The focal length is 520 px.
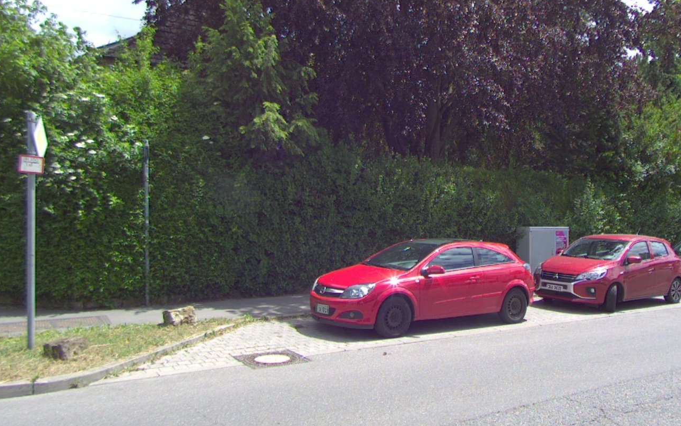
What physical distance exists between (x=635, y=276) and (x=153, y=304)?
32.6 feet

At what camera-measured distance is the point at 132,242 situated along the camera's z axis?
9883 millimetres

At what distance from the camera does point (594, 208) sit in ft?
55.9

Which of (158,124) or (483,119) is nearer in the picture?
(158,124)

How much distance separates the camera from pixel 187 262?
10415 millimetres

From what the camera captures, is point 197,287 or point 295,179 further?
point 295,179

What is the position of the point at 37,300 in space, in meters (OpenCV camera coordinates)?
(-5.62, 1.55, 9.65)

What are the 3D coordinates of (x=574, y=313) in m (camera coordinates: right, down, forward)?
(4.37, 1.81, 9.78)

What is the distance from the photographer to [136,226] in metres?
9.95

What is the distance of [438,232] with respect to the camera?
45.3ft

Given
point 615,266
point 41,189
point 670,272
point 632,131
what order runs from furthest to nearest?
point 632,131 > point 670,272 > point 615,266 > point 41,189

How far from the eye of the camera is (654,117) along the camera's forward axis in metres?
22.4

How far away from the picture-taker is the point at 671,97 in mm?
23554

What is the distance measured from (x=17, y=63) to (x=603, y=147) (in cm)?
1735

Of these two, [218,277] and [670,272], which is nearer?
[218,277]

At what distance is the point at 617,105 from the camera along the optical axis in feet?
65.4

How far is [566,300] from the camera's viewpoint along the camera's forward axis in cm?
1129

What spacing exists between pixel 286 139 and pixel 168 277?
357 centimetres

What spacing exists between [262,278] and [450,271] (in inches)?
177

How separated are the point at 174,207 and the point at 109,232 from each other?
1.26 metres

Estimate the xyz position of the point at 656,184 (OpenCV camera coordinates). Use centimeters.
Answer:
(1186, -104, 1966)

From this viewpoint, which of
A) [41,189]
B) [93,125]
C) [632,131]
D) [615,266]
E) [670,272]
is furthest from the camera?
[632,131]

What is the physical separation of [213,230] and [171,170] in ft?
4.63
